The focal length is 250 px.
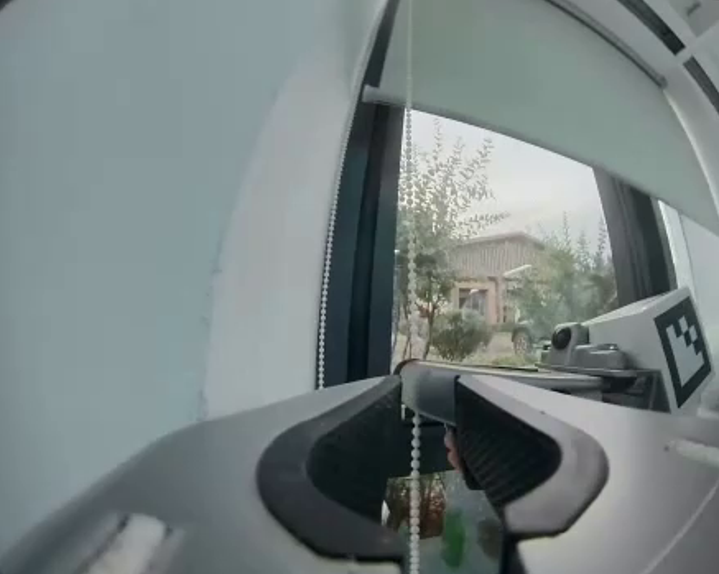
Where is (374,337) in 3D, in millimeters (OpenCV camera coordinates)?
(18, 66, 321)

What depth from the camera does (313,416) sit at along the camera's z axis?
7.9 centimetres

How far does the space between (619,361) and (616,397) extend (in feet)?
0.066

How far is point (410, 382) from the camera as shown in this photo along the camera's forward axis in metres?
0.112

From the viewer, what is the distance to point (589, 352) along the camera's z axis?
4.08 inches

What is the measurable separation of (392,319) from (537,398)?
257mm

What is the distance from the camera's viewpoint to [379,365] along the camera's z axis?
1.033 ft

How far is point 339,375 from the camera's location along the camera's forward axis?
30.6 cm

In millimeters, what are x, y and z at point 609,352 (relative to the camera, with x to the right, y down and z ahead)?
(130, 41, 90)

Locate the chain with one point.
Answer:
(415, 502)

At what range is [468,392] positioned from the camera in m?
0.094

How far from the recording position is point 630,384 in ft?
0.255

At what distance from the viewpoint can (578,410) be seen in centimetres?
5.4

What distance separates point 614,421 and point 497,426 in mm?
39
